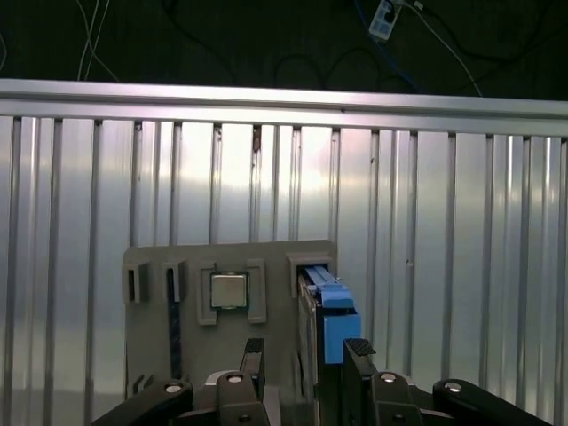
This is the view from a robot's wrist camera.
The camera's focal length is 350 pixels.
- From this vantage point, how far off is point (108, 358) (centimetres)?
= 34.6
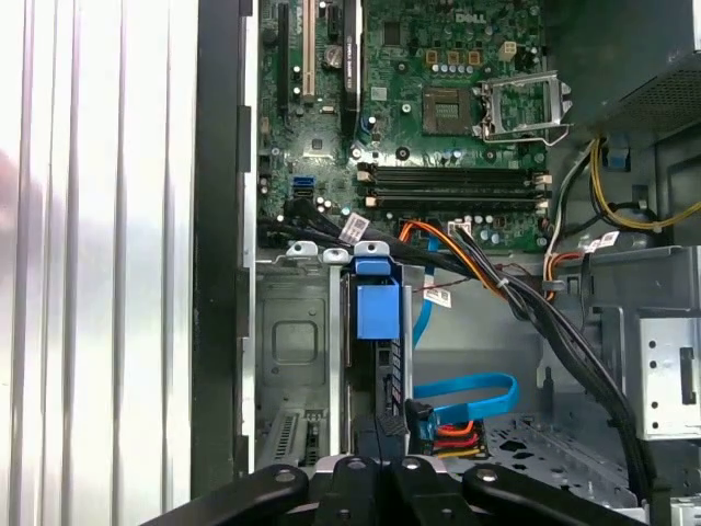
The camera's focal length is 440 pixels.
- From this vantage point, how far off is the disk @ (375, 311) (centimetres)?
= 21.4
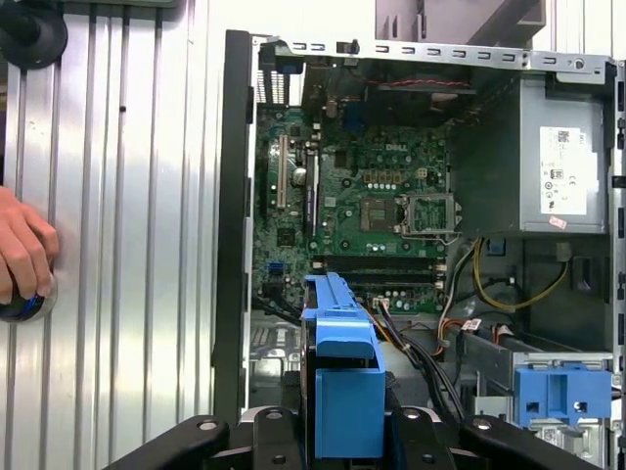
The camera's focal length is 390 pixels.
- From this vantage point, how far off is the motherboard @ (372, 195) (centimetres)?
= 47.5
